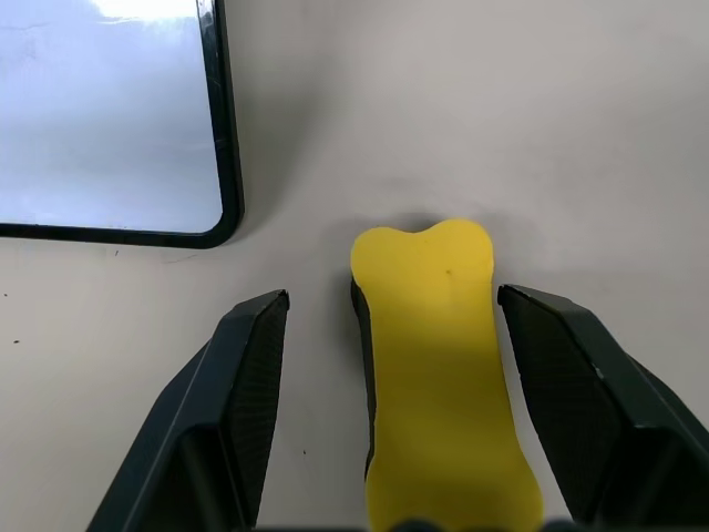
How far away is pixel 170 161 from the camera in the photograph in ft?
0.36

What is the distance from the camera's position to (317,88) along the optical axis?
0.12 metres

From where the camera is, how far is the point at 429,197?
0.404 ft

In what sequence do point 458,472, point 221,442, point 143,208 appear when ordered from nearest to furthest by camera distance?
point 221,442, point 458,472, point 143,208

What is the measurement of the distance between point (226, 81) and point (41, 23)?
48 millimetres

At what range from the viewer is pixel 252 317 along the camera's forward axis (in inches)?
3.11

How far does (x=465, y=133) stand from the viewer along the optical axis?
0.12 meters

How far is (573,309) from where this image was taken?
0.259ft

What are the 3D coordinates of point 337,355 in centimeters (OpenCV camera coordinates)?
(-0.3, 2.4, 12.0)

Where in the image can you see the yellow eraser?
(438, 366)

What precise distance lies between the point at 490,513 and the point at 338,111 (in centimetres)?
10.1

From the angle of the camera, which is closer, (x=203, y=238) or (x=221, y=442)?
(x=221, y=442)

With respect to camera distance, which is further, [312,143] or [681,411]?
[312,143]

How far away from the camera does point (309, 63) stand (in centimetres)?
11.6

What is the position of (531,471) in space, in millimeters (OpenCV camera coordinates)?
(36, 41, 87)

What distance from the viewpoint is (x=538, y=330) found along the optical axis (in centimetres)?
8.6

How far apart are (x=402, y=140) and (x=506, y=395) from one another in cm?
7.1

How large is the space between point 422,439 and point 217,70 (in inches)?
3.56
